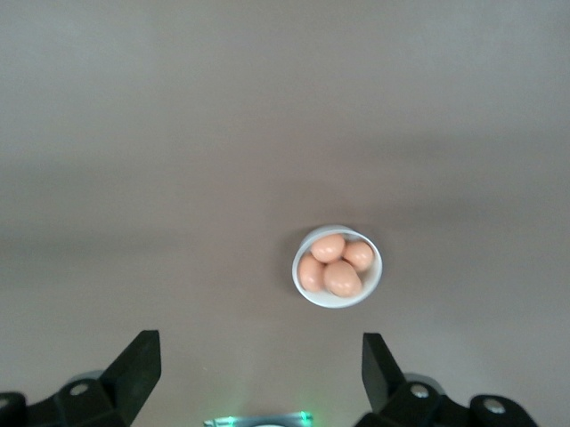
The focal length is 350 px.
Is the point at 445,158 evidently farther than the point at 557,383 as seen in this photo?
No

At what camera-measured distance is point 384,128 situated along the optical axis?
44.5cm

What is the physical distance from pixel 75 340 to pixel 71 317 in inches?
1.77

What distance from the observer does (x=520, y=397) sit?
2.095 ft

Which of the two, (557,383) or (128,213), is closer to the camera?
(128,213)

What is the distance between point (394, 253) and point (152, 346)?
430 mm

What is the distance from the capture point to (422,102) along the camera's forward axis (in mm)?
435

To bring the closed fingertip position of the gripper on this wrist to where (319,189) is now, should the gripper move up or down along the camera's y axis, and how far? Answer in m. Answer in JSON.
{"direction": "up", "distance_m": 0.095}

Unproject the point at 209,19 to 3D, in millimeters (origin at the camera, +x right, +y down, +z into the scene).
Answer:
(-88, -223, 390)

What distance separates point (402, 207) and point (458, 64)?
0.635 ft

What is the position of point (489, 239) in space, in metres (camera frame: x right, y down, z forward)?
(0.303, 0.037, 0.513)

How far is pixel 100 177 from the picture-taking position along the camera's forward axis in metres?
0.449

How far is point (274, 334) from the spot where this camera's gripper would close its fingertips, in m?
0.415

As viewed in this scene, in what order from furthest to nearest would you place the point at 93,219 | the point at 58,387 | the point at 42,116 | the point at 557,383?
the point at 557,383 > the point at 58,387 > the point at 93,219 > the point at 42,116

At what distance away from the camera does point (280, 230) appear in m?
0.490

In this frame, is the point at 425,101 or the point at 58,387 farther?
the point at 58,387

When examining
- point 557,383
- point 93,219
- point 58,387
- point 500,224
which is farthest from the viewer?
point 557,383

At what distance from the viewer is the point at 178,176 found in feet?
1.489

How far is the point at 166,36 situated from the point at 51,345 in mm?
499

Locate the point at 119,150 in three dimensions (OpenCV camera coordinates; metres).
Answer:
(-0.214, -0.082, 0.438)

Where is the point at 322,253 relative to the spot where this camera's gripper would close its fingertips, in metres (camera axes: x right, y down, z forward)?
(0.058, -0.009, 0.287)

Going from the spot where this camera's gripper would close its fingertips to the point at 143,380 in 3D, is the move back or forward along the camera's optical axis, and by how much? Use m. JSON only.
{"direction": "back", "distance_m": 0.032}

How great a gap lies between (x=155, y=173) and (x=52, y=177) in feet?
0.438

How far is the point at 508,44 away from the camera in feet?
1.362

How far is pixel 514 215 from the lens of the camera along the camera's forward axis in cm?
50.0

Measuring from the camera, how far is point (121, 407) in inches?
4.52

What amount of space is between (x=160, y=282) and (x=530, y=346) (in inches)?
24.80
